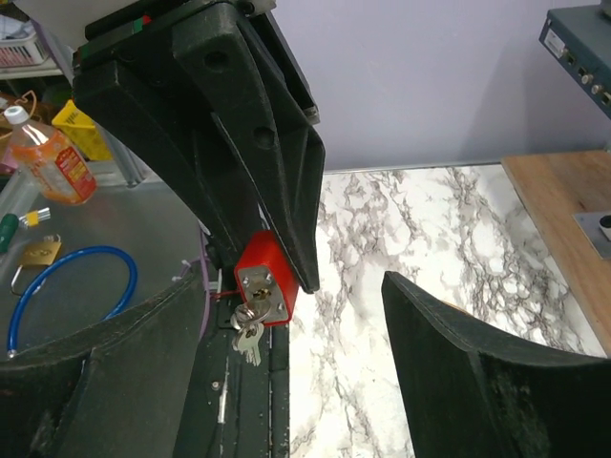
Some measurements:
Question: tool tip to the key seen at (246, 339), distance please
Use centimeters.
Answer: roughly 3.5cm

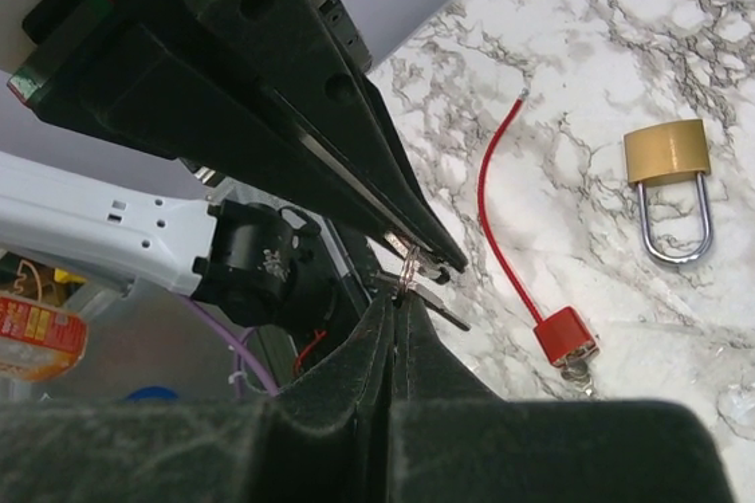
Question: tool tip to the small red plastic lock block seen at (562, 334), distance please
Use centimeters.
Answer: roughly 24.9cm

